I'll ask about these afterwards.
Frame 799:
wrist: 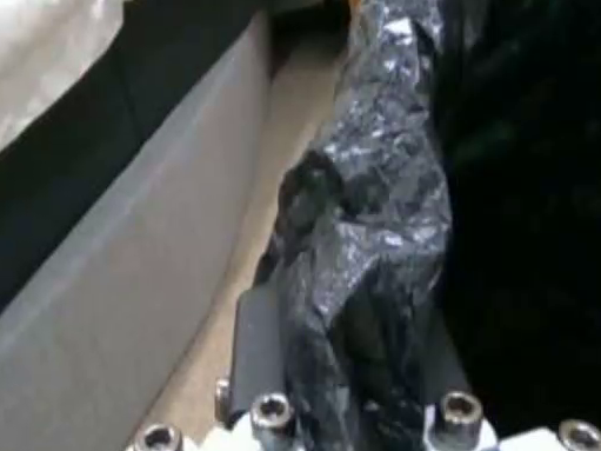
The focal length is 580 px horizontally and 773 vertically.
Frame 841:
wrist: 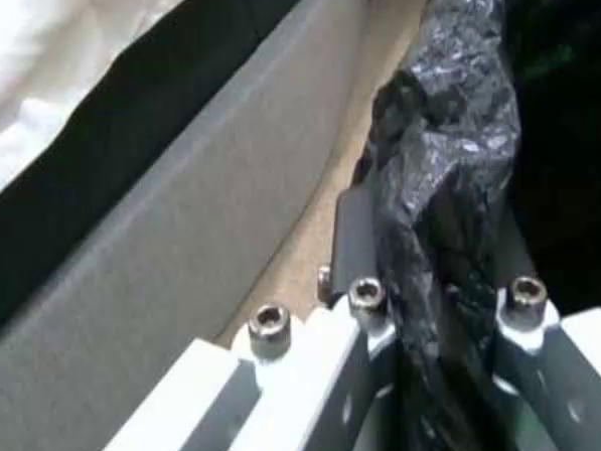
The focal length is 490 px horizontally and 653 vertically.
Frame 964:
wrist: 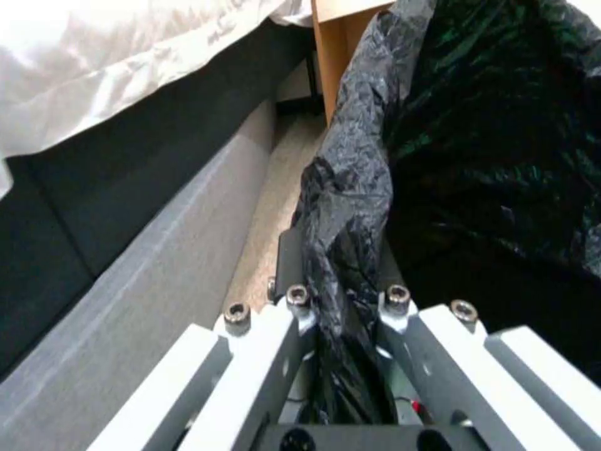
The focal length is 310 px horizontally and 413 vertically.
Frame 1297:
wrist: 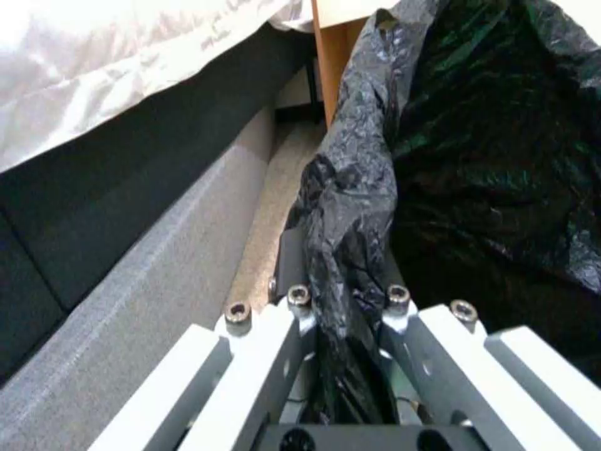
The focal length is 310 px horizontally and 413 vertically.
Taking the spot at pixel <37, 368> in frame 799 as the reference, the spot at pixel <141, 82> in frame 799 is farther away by 198 millimeters.
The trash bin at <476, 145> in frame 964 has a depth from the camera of 194 millimeters.
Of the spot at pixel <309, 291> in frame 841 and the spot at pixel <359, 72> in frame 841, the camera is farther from the spot at pixel <359, 72> in frame 841.
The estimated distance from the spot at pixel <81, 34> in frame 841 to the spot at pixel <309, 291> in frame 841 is 345 millimeters.
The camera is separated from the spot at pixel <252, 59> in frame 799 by 1064 millimeters.
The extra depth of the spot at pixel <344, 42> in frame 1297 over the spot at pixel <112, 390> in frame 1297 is 523 millimeters.
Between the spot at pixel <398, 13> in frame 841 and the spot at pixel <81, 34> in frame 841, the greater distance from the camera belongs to the spot at pixel <398, 13> in frame 841.
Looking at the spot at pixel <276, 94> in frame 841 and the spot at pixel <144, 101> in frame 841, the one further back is the spot at pixel <276, 94> in frame 841.
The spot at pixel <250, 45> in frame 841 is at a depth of 679 millimeters.
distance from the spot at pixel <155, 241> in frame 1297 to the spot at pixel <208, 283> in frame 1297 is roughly 126 millimeters
